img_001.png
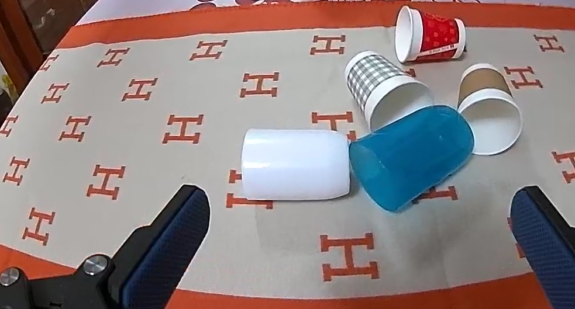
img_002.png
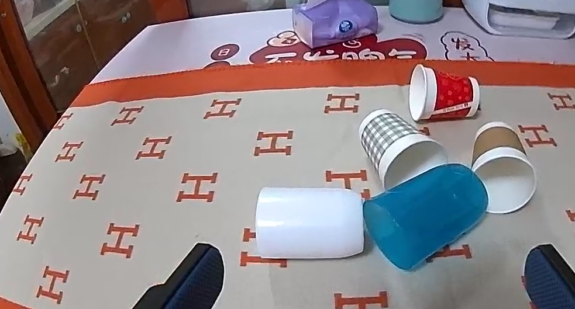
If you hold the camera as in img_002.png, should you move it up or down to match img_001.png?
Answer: Down.
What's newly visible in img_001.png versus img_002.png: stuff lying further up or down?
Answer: Down.
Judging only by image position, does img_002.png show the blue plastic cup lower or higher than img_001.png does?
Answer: Lower.
